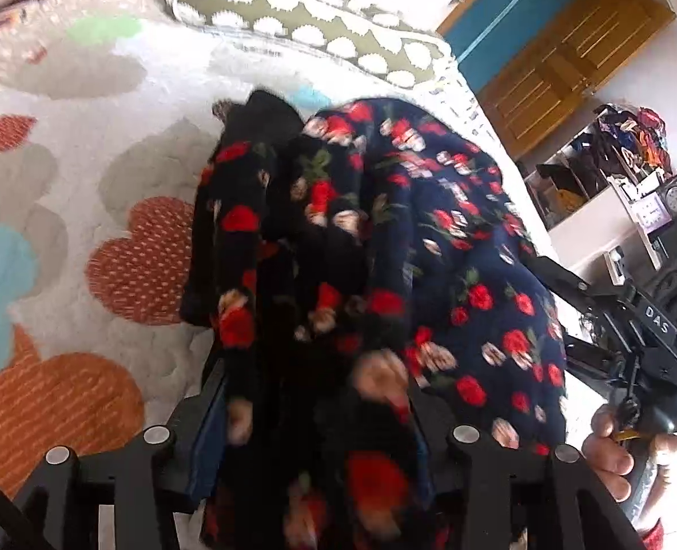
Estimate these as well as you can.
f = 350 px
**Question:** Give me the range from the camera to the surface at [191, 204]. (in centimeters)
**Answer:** 21.6

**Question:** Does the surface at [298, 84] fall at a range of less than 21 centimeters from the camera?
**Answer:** no

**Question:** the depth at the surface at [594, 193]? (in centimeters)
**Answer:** 167.6

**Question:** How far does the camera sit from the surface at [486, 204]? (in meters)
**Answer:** 0.231

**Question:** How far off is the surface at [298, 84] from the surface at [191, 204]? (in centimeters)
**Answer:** 23.1

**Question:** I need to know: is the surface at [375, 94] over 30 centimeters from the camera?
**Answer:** yes

